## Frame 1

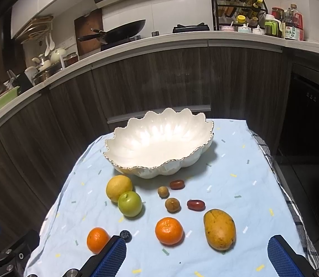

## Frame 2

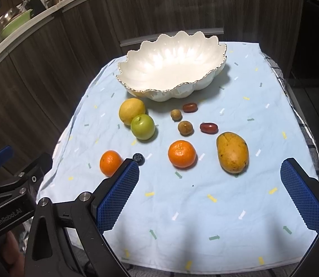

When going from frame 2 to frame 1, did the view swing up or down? Up.
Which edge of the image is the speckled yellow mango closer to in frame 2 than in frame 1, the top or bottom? Top.
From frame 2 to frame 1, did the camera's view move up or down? Up.
